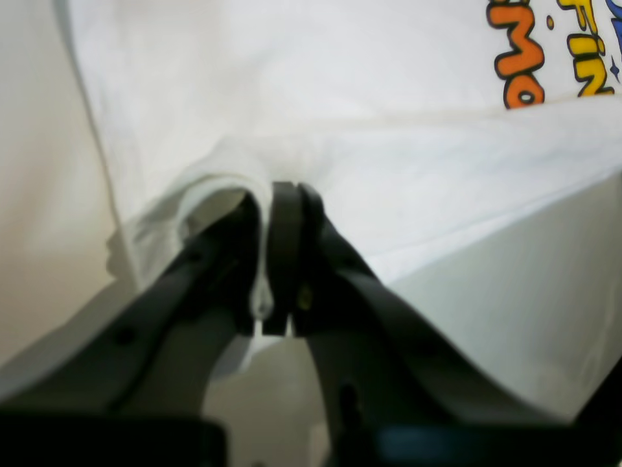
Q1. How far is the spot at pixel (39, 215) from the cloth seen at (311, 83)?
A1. Around 136 millimetres.

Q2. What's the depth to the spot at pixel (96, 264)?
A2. Around 126 millimetres.

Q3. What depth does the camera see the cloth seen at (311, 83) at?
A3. Around 181 millimetres.

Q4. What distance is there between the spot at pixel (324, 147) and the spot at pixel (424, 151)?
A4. Around 57 millimetres.

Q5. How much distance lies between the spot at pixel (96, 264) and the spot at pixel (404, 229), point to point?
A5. Around 144 millimetres.

